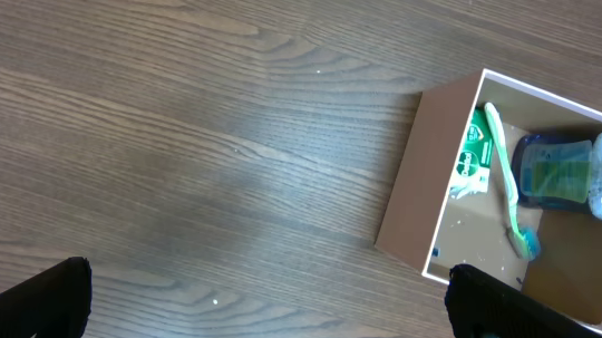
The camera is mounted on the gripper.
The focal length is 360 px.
How much more must the gripper move forward for its fingers to be level with the green packet at pixel <469, 173>, in centimetres? Around 26.2 cm
How much more must the gripper move forward for its fingers to be level with the toothbrush at pixel <522, 235>, in centimetres? Around 24.8 cm
teleop check: sideways distance from claw to the green packet at pixel <469, 173>, in centimetres? Right: 21.0 cm
Figure out whether the toothbrush at pixel <522, 235> lies left or right of the hand. Right
